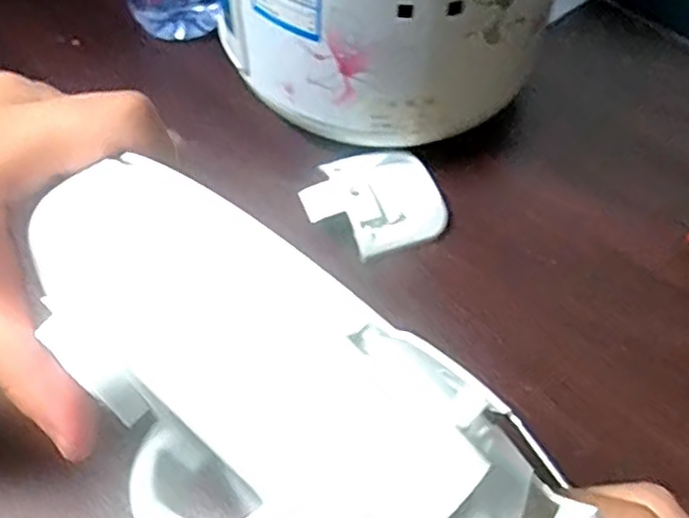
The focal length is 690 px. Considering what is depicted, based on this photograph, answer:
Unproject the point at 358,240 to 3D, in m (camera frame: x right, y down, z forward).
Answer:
(0.008, -0.011, 0.392)

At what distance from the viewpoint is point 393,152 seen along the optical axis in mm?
432

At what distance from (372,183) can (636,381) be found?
0.182 m

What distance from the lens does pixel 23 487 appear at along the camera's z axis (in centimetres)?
32.3

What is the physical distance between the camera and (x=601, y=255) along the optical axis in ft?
1.337

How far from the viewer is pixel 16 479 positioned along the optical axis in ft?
1.065

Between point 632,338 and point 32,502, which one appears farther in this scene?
point 632,338

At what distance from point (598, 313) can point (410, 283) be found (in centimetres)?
10.8

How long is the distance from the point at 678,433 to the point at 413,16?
0.817 feet

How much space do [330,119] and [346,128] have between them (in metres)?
0.011

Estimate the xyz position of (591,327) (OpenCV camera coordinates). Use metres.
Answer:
(0.138, 0.038, 0.385)

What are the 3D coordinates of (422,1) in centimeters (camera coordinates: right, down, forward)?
(3.8, -12.5, 33.6)

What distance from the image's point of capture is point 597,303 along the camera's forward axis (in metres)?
0.393

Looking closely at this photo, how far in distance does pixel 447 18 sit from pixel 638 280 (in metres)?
0.186

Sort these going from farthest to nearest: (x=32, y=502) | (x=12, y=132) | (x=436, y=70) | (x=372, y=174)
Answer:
(x=372, y=174) > (x=436, y=70) > (x=32, y=502) > (x=12, y=132)

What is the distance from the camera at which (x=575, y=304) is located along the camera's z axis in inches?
15.42

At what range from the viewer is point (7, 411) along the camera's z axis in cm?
34.0

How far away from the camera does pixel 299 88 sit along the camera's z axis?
398 mm

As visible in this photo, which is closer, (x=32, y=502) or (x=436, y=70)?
(x=32, y=502)

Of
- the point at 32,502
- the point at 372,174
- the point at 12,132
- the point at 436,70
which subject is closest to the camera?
the point at 12,132

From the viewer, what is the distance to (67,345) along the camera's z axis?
194 millimetres

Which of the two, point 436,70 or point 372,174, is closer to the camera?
point 436,70

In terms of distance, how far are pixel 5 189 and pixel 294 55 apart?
230mm
